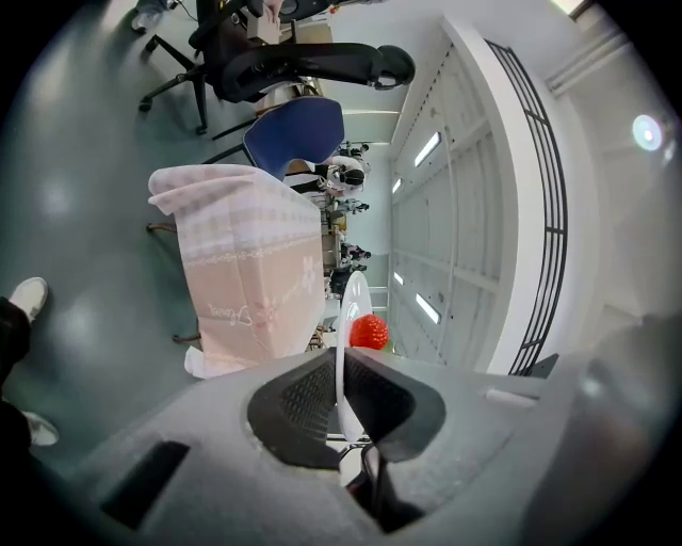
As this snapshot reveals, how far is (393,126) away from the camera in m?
3.55

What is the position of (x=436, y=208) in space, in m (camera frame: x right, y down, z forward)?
(2.008, -1.299, 3.005)

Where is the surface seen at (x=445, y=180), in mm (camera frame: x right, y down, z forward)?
(1961, -1674, 2489)

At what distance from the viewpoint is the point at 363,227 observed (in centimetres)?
545.8

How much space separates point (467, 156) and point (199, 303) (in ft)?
10.54

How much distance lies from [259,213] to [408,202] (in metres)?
4.99

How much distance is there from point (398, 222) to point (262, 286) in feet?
18.55

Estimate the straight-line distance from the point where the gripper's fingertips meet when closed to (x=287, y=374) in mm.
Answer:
54

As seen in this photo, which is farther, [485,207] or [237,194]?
[485,207]

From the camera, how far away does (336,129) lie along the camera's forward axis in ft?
2.67

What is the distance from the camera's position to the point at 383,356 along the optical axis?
0.289 ft

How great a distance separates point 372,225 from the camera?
5426 millimetres

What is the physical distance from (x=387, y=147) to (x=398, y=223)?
2.66 meters

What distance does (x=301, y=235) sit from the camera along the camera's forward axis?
0.63 metres

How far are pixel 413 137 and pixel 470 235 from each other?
3179mm

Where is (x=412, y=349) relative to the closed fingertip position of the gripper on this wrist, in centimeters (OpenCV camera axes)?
(212.3, 231.9, 418.2)

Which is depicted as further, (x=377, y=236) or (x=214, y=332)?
(x=377, y=236)

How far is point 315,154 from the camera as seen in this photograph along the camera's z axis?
36.29 inches

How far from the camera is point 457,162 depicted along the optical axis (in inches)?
78.18

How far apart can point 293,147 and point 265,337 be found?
3.465 ft

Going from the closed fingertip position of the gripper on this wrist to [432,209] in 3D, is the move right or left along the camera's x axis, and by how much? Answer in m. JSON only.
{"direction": "right", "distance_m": 1.998}

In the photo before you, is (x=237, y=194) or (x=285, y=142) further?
(x=285, y=142)

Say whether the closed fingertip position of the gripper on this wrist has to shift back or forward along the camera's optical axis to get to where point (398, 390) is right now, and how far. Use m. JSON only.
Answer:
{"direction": "back", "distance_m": 0.050}

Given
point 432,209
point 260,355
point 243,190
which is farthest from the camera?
point 432,209

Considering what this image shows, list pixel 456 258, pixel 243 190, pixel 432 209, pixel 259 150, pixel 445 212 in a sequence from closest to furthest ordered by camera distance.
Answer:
pixel 243 190 → pixel 259 150 → pixel 456 258 → pixel 445 212 → pixel 432 209

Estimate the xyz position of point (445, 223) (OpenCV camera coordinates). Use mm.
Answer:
(2000, -889, 2710)

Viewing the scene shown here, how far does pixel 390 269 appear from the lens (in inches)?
227.33
